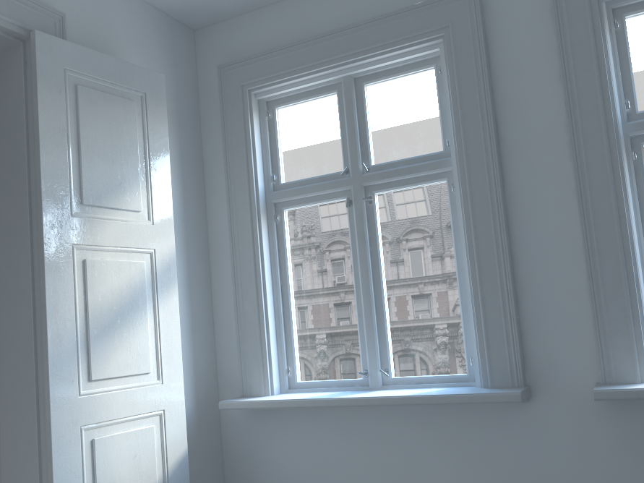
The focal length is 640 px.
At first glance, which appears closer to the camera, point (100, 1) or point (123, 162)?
point (123, 162)

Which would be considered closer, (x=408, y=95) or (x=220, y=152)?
(x=408, y=95)

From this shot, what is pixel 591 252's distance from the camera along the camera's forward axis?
2.60 meters

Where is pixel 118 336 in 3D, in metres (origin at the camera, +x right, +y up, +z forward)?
(-0.86, -0.40, 2.68)

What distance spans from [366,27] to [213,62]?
95 cm

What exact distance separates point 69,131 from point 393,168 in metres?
1.47

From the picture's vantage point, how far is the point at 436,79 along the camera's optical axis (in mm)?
3088

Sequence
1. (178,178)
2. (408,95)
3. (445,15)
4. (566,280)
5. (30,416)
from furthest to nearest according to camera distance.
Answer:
(178,178)
(408,95)
(445,15)
(566,280)
(30,416)

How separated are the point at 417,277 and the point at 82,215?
5.02ft

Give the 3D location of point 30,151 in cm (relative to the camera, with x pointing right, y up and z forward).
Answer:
(-116, 36, 257)

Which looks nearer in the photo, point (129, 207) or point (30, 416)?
point (30, 416)

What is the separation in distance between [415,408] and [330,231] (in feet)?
3.20

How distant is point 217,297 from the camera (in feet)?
11.4

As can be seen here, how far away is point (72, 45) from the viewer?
2.72 meters

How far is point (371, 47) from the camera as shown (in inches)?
123

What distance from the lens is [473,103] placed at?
287cm

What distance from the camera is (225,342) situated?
3435 millimetres

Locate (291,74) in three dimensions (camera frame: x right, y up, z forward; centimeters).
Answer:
(-16, 86, 331)

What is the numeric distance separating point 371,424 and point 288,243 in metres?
1.02

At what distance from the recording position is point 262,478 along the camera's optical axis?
3.27m

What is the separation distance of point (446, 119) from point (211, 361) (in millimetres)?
1732

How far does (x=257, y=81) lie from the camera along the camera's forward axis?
134 inches

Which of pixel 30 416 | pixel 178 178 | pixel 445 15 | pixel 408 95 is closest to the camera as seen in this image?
pixel 30 416
